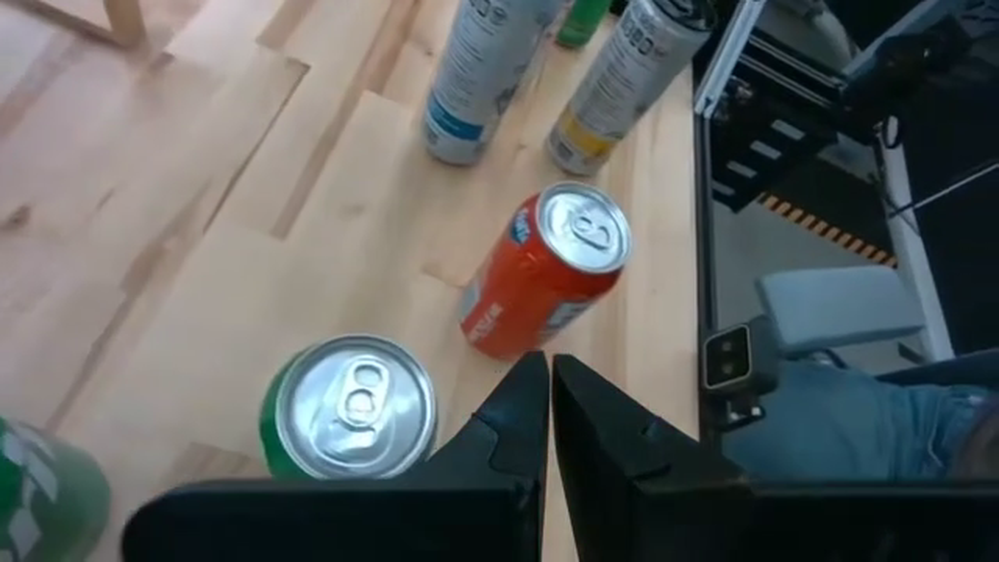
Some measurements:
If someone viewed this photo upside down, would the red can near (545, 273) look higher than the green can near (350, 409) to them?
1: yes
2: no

2

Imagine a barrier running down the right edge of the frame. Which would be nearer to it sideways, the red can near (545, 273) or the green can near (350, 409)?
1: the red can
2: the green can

1

